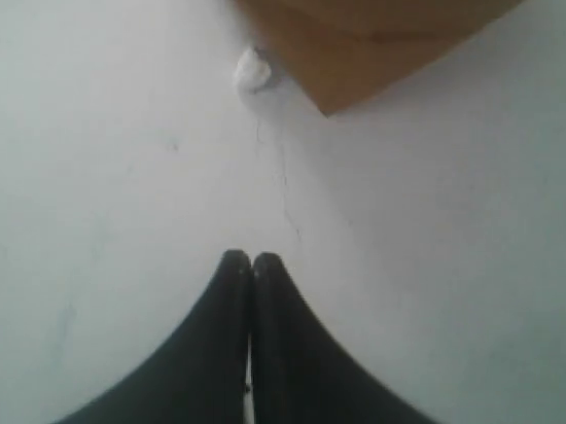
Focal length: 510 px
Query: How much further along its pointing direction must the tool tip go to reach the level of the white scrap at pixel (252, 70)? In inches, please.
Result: 7.4 inches.
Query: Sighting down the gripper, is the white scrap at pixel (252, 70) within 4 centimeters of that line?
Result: Yes.
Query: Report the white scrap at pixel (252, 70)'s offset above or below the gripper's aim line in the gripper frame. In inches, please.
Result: Up by 0.8 inches.
